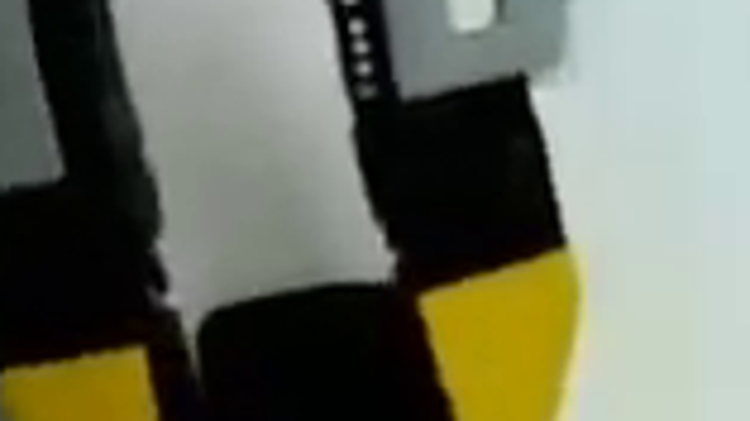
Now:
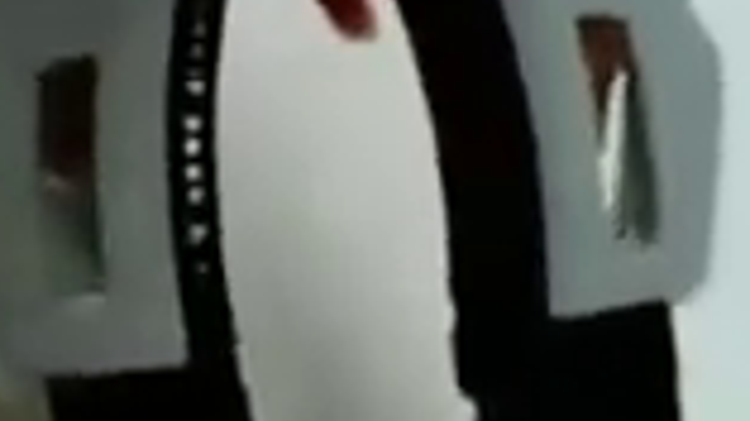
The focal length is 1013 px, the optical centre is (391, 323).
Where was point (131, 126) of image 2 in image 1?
out of view
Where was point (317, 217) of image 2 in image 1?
[284, 53]
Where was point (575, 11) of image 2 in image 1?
out of view
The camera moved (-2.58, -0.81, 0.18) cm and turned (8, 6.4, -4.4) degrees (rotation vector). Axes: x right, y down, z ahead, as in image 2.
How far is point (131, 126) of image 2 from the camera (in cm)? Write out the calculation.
In image 1: out of view, so can't triangulate
Estimated depth ≈ 10.0 cm
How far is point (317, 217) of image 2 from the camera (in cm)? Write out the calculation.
In image 1: (284, 53)
Lens distortion: too large to triangulate
Estimated depth ≈ 19.6 cm
